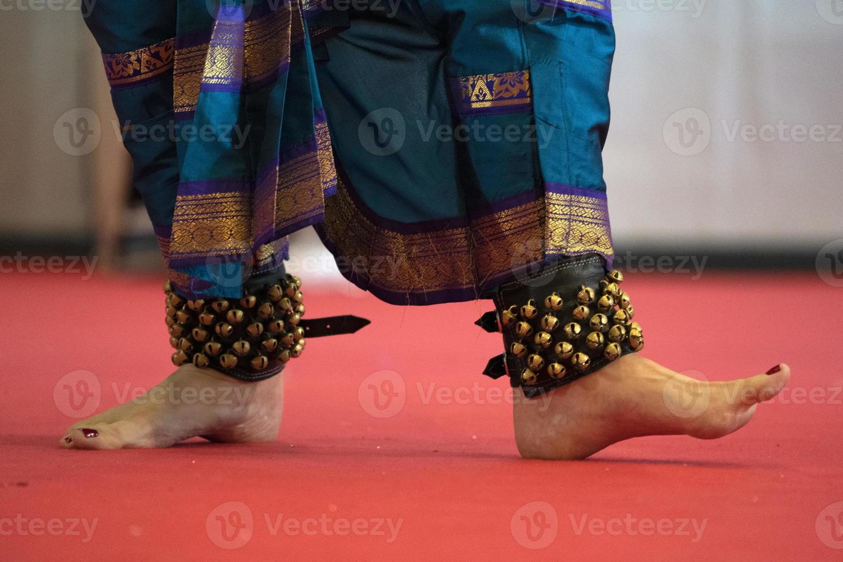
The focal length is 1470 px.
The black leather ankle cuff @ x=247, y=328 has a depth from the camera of 50.7 inches.
